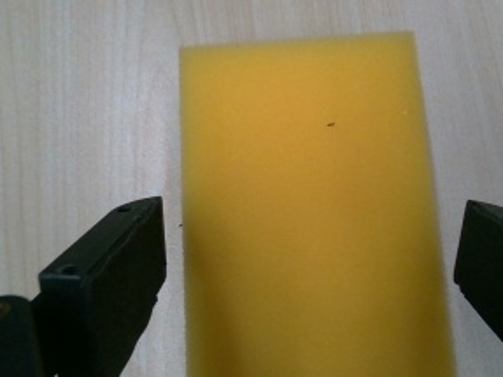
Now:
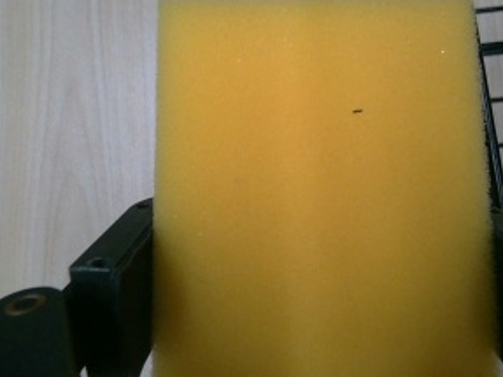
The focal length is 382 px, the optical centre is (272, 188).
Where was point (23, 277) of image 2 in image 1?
[108, 201]
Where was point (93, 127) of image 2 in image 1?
[185, 21]
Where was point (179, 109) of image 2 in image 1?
moved
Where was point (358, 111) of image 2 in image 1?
moved
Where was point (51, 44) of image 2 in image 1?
out of view
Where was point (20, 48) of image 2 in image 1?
out of view
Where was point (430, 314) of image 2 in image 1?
out of view
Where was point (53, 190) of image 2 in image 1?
[139, 96]
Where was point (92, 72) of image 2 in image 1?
out of view
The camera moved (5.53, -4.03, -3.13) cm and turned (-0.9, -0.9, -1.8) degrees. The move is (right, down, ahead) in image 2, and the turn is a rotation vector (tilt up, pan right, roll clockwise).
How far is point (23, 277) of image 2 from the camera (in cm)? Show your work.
Match in image 1: (108, 201)
Lens distortion: small
Without the rotation = (108, 201) rotated by (0.9, 0.9, 1.8) degrees = (115, 190)
Disparity in x = 115 − 23 = 92 px
Pixels from centre = 115 − 272 = -157 px
Depth = (focal length × move right − pixels from centre × move ahead) / disparity = (382 × 5.53 − (-157) × (-3.13)) / 92 = (2112.46 − 491.41) / 92 = 1621.05 / 92 = 17.6 cm
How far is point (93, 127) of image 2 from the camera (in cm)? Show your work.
Match in image 1: (185, 21)
Lens distortion: small
Without the rotation = (185, 21) rotated by (0.9, 0.9, 1.8) degrees = (196, 12)
Disparity in y = 12 − 127 = -115 px
Pixels from centre = 12 − 188 = -176 px
Depth = (focal length × move down − pixels from centre × move ahead) / disparity = (382 × (-4.03) − (-176) × (-3.13)) / (-115) = (-1539.46 − 550.88) / (-115) = -2090.34 / (-115) = 18.2 cm
